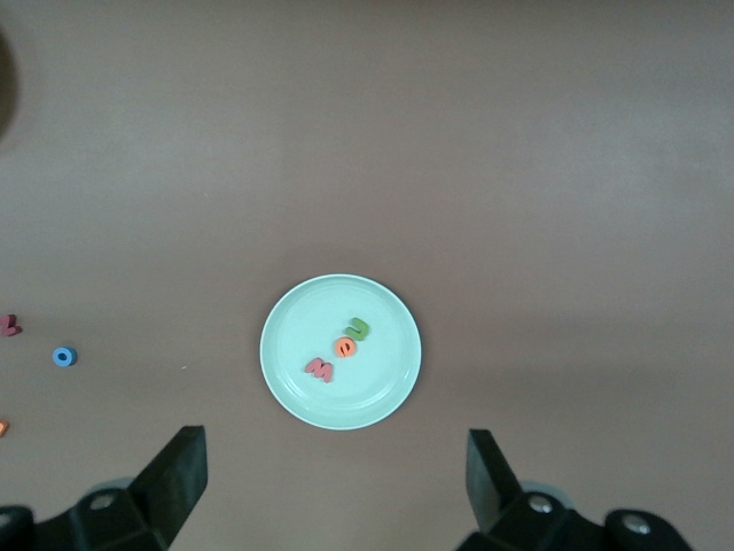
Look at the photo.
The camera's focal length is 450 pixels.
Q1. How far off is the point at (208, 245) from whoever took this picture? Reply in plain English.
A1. Estimated at 0.553 m.

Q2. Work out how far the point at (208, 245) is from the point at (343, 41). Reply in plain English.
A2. About 0.294 m apart.

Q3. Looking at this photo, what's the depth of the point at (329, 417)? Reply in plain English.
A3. About 0.567 m.

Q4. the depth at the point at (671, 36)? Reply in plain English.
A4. Its depth is about 0.521 m.

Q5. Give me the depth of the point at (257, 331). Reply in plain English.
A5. 0.568 m.

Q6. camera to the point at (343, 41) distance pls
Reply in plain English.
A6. Its depth is about 0.522 m.

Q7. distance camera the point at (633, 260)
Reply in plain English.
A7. Maybe 0.556 m.

